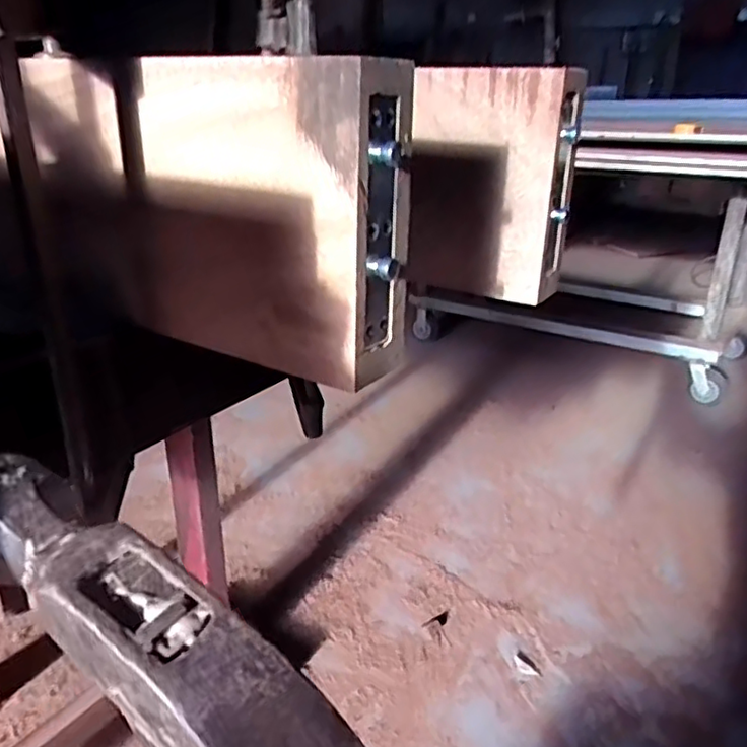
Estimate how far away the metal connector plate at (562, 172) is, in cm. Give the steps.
Edges: (573, 92), (553, 273)
Real span ~ 13.1 cm
Span in pixels = sqrt((573 - 553)**2 + (273 - 92)**2) = 182 px
Focal length ~ 660 px
Depth = focal length * real span / span in pixels = 660 * 13.1 / 182 = 47.5 cm
